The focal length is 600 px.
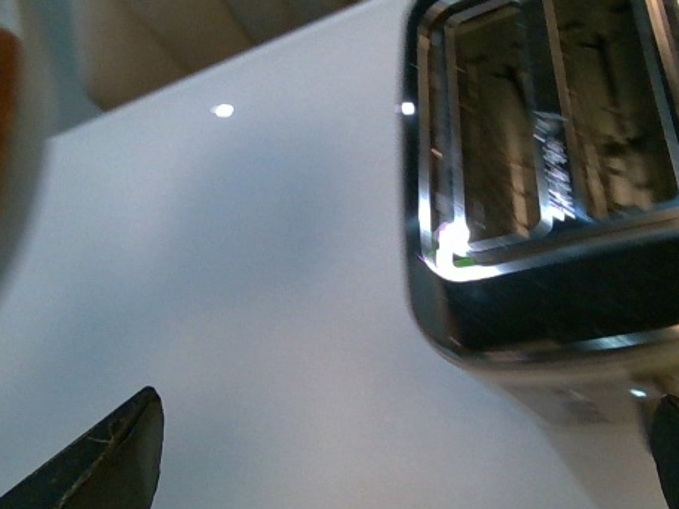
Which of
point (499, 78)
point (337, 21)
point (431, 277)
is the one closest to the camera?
point (431, 277)

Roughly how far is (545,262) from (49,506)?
22.1 centimetres

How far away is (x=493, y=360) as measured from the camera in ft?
0.824

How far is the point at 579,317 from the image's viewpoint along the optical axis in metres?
0.235

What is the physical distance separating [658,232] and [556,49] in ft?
0.388

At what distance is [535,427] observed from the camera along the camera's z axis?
0.401m

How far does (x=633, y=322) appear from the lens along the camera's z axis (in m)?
0.224

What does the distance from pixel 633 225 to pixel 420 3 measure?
0.189 m

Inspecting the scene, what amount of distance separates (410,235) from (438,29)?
0.130 meters

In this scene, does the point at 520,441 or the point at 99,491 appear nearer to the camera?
the point at 99,491

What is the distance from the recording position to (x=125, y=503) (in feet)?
0.280

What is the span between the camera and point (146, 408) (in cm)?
9.2

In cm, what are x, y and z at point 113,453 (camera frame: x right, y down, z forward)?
(-3.1, 2.7, 8.1)

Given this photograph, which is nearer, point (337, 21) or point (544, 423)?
point (544, 423)

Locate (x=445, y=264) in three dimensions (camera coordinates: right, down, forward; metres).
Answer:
(0.050, 0.005, 0.275)

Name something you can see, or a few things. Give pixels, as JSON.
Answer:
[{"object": "toaster", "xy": [581, 137]}]

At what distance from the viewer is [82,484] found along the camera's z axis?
0.075 metres

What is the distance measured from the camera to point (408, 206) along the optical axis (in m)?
0.300
